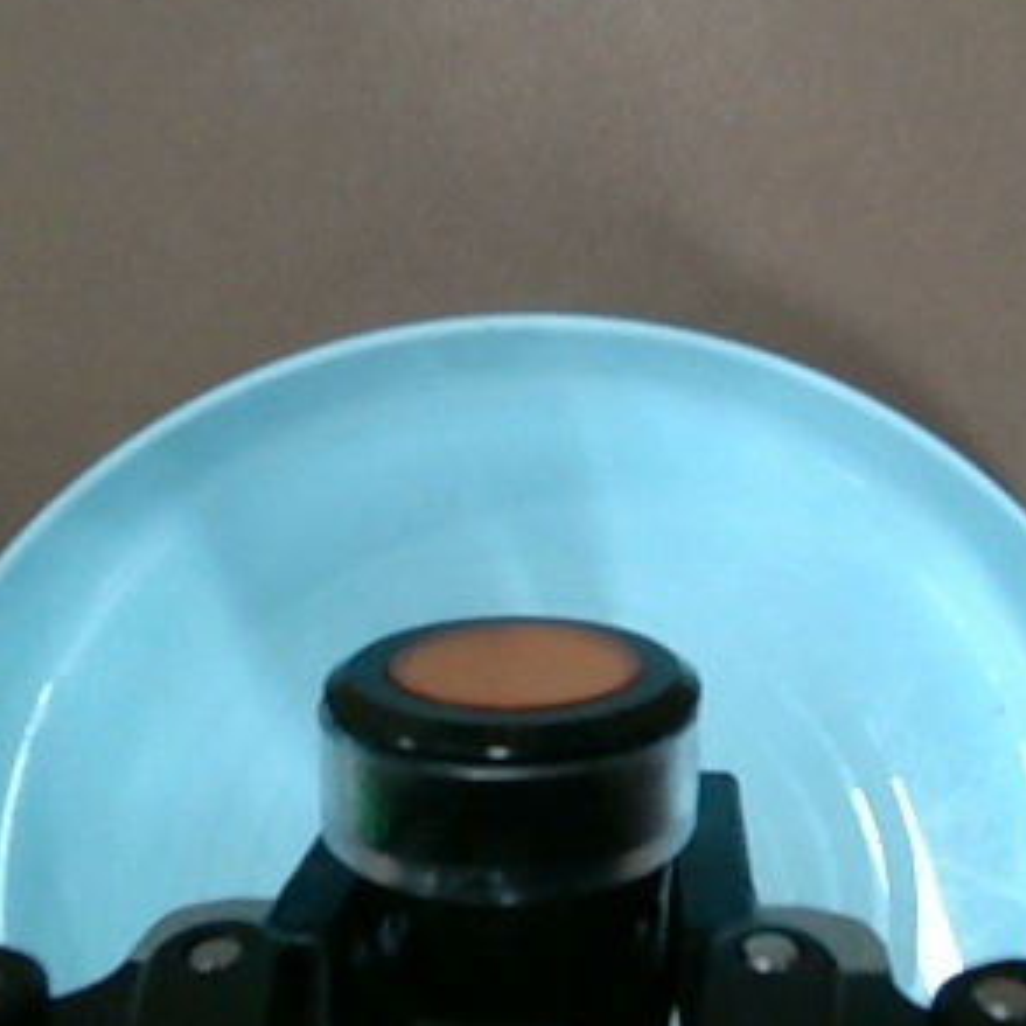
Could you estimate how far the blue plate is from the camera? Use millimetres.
Roughly 186 millimetres from the viewpoint.
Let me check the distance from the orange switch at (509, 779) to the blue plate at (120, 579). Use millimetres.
95 millimetres
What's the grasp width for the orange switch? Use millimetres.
My estimate is 34 millimetres.
